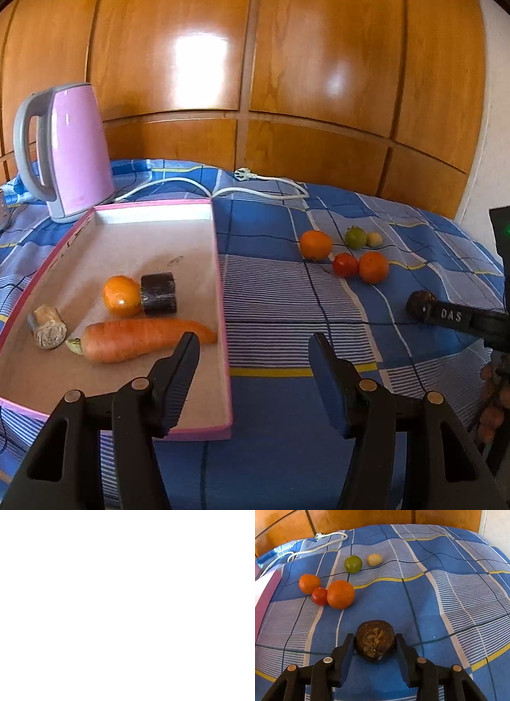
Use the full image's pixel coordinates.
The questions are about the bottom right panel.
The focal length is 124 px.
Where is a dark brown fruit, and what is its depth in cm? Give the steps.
Location: (375, 641)
Edges: (354, 640), (394, 638)
Apparent size = sqrt((394 - 354)^2 + (640 - 638)^2) = 40 px
Actual size: about 3.6 cm
Depth = focal length * actual size / apparent size = 124 * 3.6 / 40 = 11.2 cm
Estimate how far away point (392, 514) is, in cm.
36.9
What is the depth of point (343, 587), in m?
0.152
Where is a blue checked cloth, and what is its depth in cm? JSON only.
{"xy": [457, 604], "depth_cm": 14.3}
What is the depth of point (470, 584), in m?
0.163
